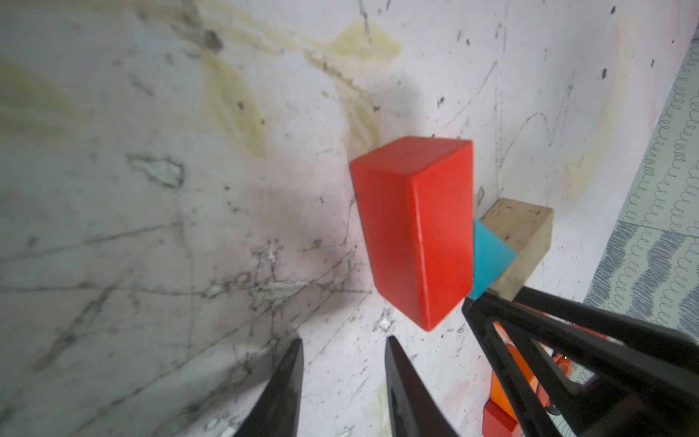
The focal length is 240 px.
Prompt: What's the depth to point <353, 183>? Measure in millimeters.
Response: 90 millimeters

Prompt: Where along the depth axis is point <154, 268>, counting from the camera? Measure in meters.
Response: 0.063 meters

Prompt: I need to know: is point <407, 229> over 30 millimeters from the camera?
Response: Yes

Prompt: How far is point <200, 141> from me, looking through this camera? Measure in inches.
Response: 2.4 inches

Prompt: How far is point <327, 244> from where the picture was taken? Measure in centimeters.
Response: 9.2 centimeters

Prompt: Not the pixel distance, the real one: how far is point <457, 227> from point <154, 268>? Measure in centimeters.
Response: 8.9 centimeters

